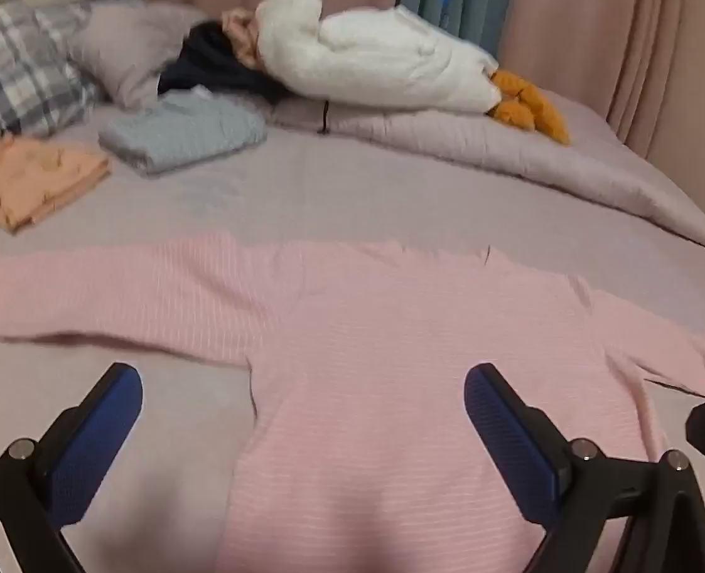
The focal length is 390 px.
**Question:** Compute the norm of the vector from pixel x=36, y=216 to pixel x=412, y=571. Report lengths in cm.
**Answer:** 50 centimeters

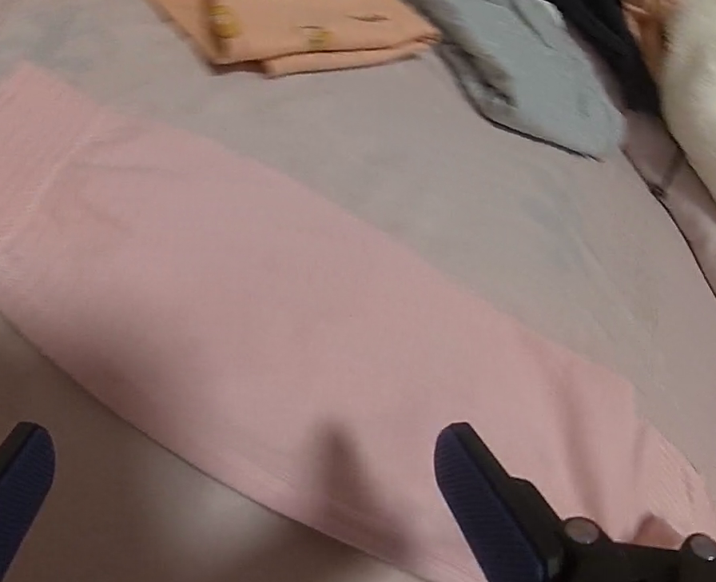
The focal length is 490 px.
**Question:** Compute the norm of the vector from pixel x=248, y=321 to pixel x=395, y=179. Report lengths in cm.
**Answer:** 12 centimeters

